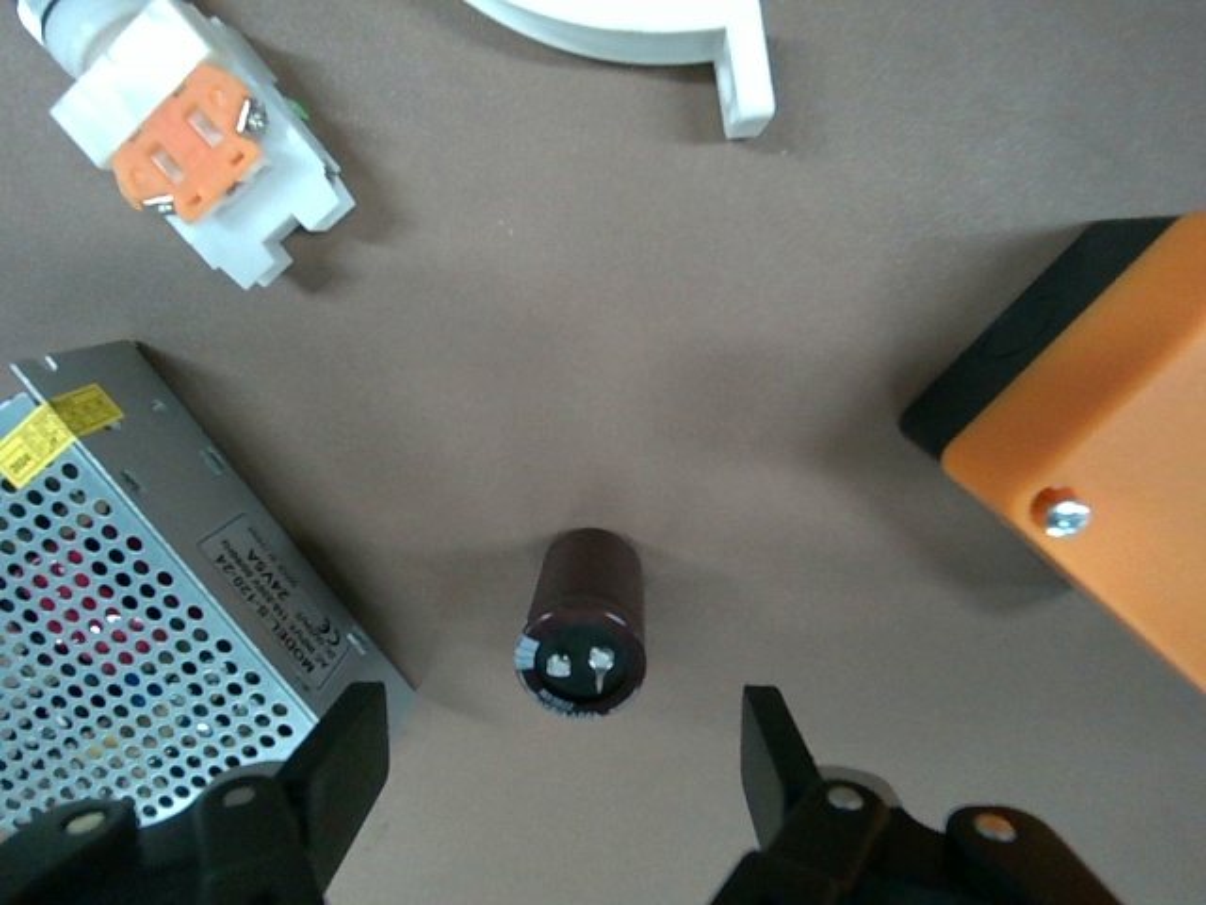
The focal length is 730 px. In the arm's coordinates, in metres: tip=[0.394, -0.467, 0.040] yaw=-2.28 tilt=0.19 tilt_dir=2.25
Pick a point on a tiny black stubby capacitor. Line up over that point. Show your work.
Tiny black stubby capacitor: at (579, 651)
Going straight down, the gripper lands at: (564, 729)
Gap right in the image ~ 0.004 m
Gap up in the image ~ 0.020 m
Image right, in the arm's axes = (cos(yaw), sin(yaw)) = (cos(-2.28), sin(-2.28)) = (-0.651, -0.759)
Image up, in the arm's axes = (-sin(yaw), cos(yaw)) = (0.759, -0.651)
Move = gap right * image right + gap up * image up = 0.004 * (-0.651, -0.759) + 0.020 * (0.759, -0.651) = (0.013, -0.016) m
Target = tip + move = (0.394, -0.467) + (0.013, -0.016) = (0.407, -0.483) m
Length of the move = sqrt(0.013**2 + (-0.016)**2) = 0.021 m
Lined up to begin with (within 0.02 m)? 0.021 >= 0.02, so no
